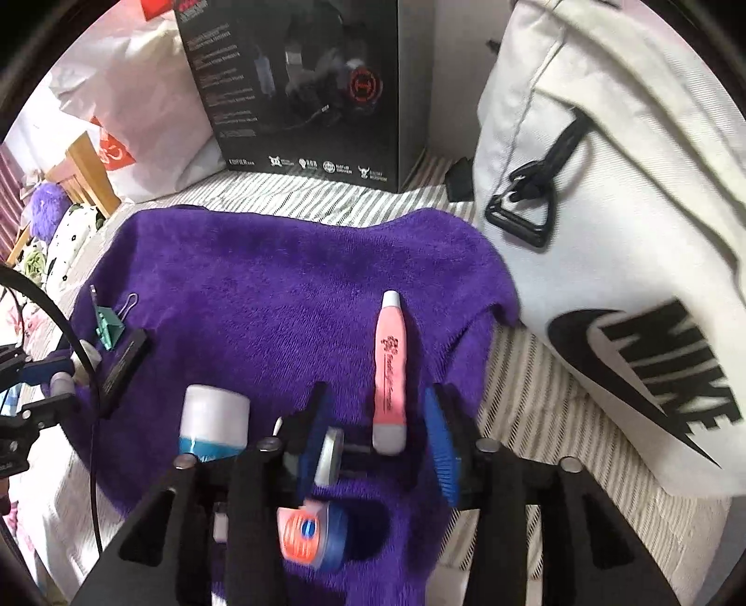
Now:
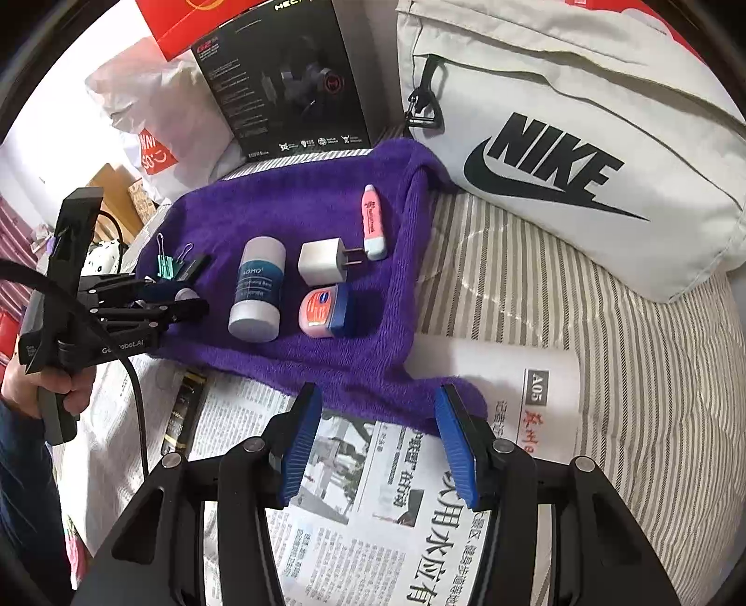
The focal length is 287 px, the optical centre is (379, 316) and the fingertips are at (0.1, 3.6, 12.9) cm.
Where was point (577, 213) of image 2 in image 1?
[662, 437]
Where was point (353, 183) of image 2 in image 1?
[366, 277]
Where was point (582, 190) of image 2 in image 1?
[684, 423]
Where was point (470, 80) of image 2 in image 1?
[627, 193]
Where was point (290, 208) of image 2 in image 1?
[264, 289]
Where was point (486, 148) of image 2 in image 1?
[603, 319]
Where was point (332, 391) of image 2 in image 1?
out of view
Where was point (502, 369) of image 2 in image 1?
out of view
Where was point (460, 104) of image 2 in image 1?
[601, 229]
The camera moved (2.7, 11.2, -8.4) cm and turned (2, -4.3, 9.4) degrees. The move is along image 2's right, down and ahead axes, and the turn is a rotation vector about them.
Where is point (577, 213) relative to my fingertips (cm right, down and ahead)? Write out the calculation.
Match in image 1: (662, 437)
Lens distortion: too large to triangulate
Depth by eye ≈ 15.5 cm
Right of the camera ≈ 13.8 cm
Down from the camera ≈ -7.2 cm
From the fingertips = (right, down, depth) − fingertips = (13.8, -7.2, 15.5) − (0.1, 3.6, 12.9) = (13.7, -10.8, 2.6) cm
Would the fingertips close on that exact spot? no
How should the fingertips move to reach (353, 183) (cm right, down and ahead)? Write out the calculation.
Match in image 1: (366, 277)
Lens distortion: too large to triangulate
Depth by eye ≈ 25.3 cm
Right of the camera ≈ -2.5 cm
Down from the camera ≈ -12.7 cm
From the fingertips = (right, down, depth) − fingertips = (-2.5, -12.7, 25.3) − (0.1, 3.6, 12.9) = (-2.6, -16.3, 12.4) cm
Would the fingertips close on that exact spot? no
